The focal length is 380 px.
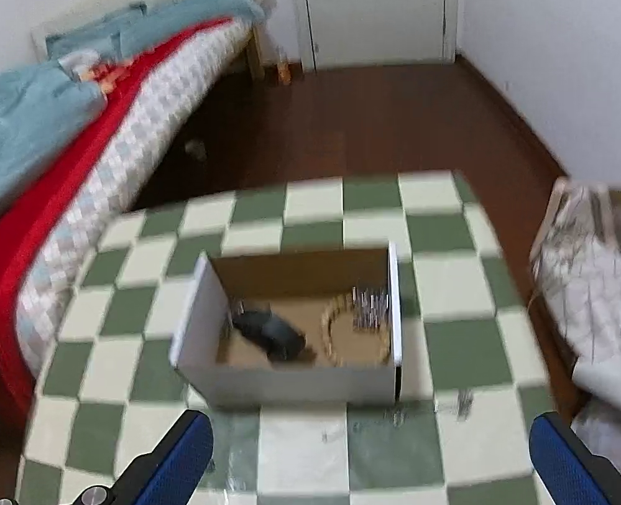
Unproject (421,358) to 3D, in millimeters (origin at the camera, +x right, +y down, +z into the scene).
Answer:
(100, 96, 328)

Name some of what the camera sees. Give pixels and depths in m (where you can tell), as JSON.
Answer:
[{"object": "open cardboard box", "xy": [299, 386], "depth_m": 0.289}, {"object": "beaded bracelet", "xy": [336, 336]}]

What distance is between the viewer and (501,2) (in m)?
1.318

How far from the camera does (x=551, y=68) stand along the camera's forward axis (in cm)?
105.3

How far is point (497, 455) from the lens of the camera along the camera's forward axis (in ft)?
0.823

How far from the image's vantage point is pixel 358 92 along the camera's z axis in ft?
6.101

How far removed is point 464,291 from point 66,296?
56.0 cm

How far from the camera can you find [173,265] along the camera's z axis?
47.4cm

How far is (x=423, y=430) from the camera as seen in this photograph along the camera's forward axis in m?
0.282

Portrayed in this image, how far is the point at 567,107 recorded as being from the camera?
0.998m

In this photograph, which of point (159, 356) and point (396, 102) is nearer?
point (159, 356)

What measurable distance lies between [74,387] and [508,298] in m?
0.497

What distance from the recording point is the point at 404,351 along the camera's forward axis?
0.337m

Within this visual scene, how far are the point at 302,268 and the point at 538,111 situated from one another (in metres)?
1.341

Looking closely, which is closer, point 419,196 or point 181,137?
point 419,196

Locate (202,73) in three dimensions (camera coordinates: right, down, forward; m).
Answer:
(-0.380, -0.611, 1.173)

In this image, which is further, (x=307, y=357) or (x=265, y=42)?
(x=265, y=42)

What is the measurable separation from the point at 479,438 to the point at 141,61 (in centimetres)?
162.7
